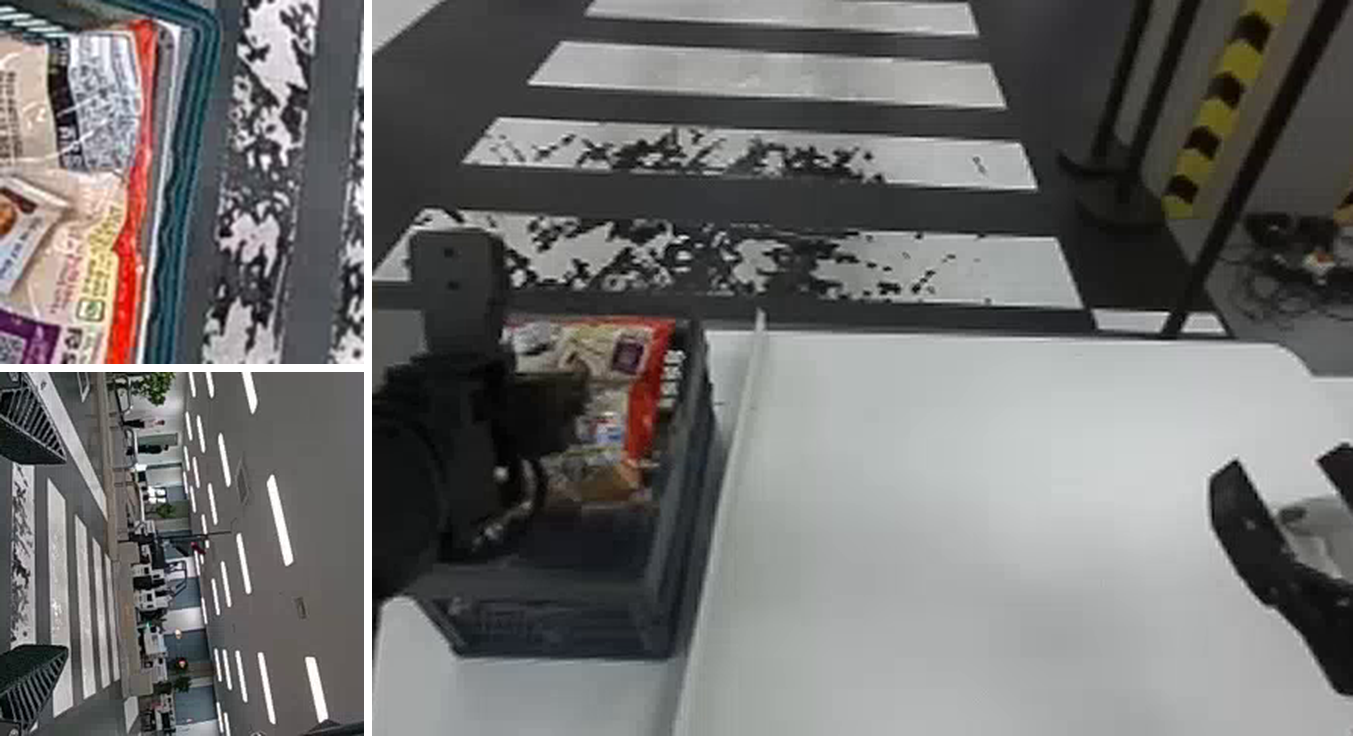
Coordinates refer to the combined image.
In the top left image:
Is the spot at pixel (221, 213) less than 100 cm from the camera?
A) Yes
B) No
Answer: B) No
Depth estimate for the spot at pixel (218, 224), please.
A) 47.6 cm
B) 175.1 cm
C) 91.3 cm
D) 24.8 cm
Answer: B) 175.1 cm
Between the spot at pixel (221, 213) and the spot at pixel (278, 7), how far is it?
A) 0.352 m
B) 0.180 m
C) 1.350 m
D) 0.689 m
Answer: D) 0.689 m
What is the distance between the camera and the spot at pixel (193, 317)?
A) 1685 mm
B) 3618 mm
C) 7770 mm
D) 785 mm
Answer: A) 1685 mm
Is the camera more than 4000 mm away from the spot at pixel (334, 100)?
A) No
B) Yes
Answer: A) No
